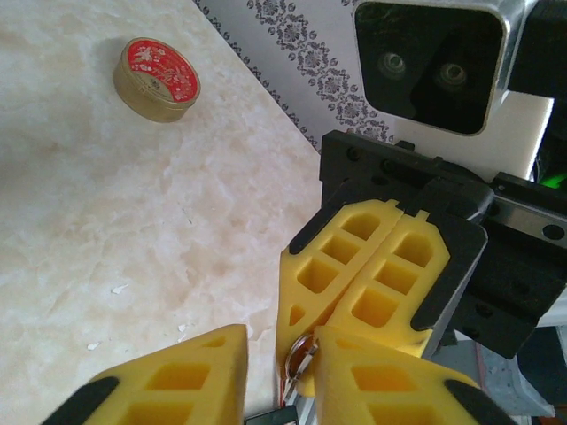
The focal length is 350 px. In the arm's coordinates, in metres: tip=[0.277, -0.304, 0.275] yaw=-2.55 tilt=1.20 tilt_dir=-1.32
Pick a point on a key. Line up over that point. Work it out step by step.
Key: at (299, 360)
Where the gripper would land: (53, 414)
Offset right in the picture ≈ 0.011 m
Offset up in the picture ≈ -0.002 m
Picture right, in the arm's axes = (cos(yaw), sin(yaw)) = (cos(-2.55), sin(-2.55)) = (-0.830, -0.558)
Picture up, in the arm's axes = (-sin(yaw), cos(yaw)) = (0.558, -0.830)
Move = offset right × picture right + offset up × picture up = 0.011 × (-0.830, -0.558) + (-0.002) × (0.558, -0.830) = (-0.010, -0.004) m
New position = tip + move = (0.277, -0.304) + (-0.010, -0.004) = (0.267, -0.308) m
Distance to move = √((-0.010)² + (-0.004)²) = 0.011 m
Lined up before the move (within 0.02 m)? 0.011 < 0.02, so yes
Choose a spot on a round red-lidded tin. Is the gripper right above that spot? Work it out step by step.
Round red-lidded tin: at (159, 80)
Where the gripper would land: (53, 414)
Offset right in the picture ≈ -0.017 m (as if seen from straight overhead; perspective puts the point's pixel right of the landing spot)
Offset up in the picture ≈ 0.343 m
Picture right, in the arm's axes = (cos(yaw), sin(yaw)) = (cos(-2.55), sin(-2.55)) = (-0.830, -0.558)
Picture up, in the arm's axes = (-sin(yaw), cos(yaw)) = (0.558, -0.830)
Move = offset right × picture right + offset up × picture up = -0.017 × (-0.830, -0.558) + 0.343 × (0.558, -0.830) = (0.206, -0.275) m
New position = tip + move = (0.277, -0.304) + (0.206, -0.275) = (0.483, -0.579) m
Distance to move = √(0.206² + (-0.275)²) = 0.344 m
Lined up (within 0.02 m)? 0.344 ≥ 0.02, so no
